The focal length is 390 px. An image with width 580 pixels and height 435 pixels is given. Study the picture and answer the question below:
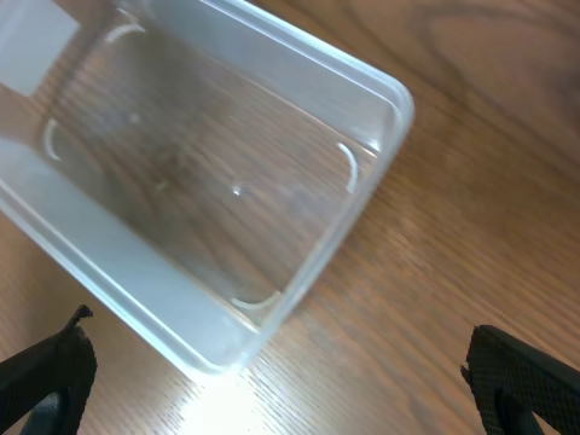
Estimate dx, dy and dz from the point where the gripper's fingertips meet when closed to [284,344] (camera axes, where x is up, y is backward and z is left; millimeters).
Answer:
(-59, -193, 1)

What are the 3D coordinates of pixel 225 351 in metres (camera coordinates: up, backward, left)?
(-0.079, -0.230, 0.038)

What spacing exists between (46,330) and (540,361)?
37.0 centimetres

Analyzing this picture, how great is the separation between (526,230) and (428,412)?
138mm

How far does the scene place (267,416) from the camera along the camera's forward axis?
0.927 feet

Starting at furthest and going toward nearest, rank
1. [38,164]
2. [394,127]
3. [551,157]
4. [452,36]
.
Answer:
[38,164]
[452,36]
[551,157]
[394,127]

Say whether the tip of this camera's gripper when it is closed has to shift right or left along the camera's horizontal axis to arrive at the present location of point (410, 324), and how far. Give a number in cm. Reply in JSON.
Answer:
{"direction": "right", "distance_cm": 8.6}

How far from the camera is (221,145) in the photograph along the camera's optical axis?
322 mm

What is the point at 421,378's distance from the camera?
0.874 feet

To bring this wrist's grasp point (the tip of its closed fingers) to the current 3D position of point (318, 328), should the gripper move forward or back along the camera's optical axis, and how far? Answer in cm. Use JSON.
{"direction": "forward", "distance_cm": 19.0}

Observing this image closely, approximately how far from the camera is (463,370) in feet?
0.854

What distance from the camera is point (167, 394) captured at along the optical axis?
30.0cm

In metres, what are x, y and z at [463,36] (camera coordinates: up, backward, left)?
(0.135, -0.295, -0.130)

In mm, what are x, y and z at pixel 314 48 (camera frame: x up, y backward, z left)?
(94, -218, -14)

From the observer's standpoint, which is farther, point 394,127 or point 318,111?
point 318,111

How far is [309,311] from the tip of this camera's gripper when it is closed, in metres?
0.196

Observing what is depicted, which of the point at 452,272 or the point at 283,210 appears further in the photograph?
the point at 283,210

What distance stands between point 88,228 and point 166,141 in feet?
0.314

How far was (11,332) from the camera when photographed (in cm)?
33.7

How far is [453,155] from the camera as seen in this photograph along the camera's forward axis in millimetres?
284

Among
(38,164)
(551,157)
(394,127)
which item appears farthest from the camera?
(38,164)

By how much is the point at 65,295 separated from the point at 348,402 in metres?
0.249

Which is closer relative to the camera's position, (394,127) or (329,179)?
(394,127)

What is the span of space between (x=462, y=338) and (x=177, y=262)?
0.711ft

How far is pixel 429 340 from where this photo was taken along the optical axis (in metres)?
0.269

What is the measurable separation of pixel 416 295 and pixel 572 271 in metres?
0.099

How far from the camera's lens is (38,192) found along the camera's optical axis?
340 millimetres
